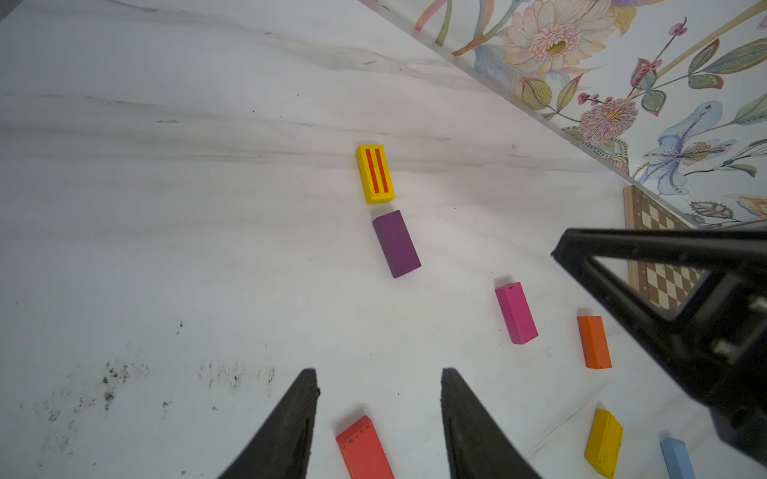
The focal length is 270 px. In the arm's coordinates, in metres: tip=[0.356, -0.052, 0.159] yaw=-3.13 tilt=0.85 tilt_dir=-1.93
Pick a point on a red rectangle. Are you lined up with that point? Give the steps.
Red rectangle: at (364, 450)
Going straight down, the gripper lands at: (312, 349)
Offset right in the picture: about 0.043 m
Offset up in the picture: about -0.070 m
Picture right, in the arm's axes = (cos(yaw), sin(yaw)) = (cos(-3.13), sin(-3.13)) = (-1.000, -0.012)
Picture up, in the arm's axes = (-sin(yaw), cos(yaw)) = (0.012, -1.000)
Move = offset right * picture right + offset up * picture up = 0.043 * (-1.000, -0.012) + (-0.070) * (0.012, -1.000) = (-0.044, 0.069) m
Goal = tip + move = (0.356, -0.052) + (-0.044, 0.069) = (0.312, 0.017) m
Distance to move = sqrt((-0.044)^2 + 0.069^2) = 0.082 m
Lined up (within 0.02 m)? 0.082 >= 0.02, so no
